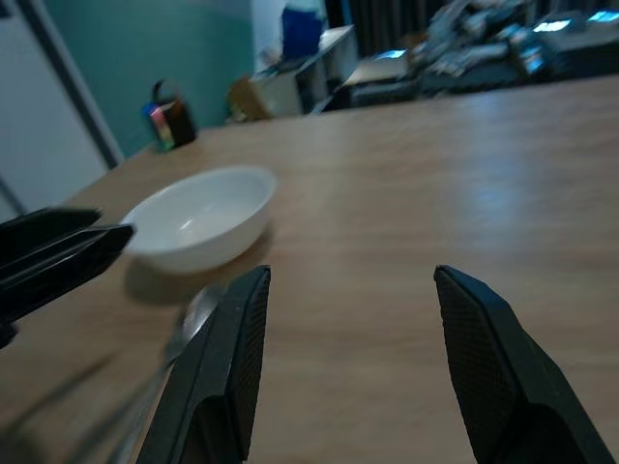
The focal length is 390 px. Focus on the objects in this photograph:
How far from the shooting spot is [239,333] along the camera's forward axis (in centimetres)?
7.5

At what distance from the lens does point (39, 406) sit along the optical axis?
0.861 ft

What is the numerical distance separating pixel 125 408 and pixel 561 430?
0.250m

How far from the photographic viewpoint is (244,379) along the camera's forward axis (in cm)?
7.2

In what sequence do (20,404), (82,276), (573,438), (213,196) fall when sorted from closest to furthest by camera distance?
(573,438), (82,276), (20,404), (213,196)

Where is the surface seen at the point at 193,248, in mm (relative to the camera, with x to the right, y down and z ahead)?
(-89, 18, 312)

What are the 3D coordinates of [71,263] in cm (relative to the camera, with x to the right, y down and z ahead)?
(-10.8, 1.7, 18.1)

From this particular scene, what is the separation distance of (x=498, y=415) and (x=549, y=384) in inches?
0.44

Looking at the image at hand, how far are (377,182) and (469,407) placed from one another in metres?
0.363

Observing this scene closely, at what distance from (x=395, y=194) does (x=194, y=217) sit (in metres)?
0.206

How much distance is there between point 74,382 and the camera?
27.3 cm

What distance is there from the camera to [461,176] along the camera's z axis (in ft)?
1.320

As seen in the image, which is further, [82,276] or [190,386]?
[82,276]

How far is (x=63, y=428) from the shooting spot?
243mm

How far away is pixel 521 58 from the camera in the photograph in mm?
1375

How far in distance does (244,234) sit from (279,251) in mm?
44

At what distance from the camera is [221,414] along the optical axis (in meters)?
0.067

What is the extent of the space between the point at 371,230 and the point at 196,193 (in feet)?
0.611

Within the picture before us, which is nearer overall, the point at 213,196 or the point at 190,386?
the point at 190,386

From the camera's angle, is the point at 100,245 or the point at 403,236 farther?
the point at 403,236

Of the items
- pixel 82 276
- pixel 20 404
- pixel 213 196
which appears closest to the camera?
pixel 82 276

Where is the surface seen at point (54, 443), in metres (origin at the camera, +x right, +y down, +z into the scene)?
(-0.150, 0.129, 0.236)

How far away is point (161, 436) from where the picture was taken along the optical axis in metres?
0.064
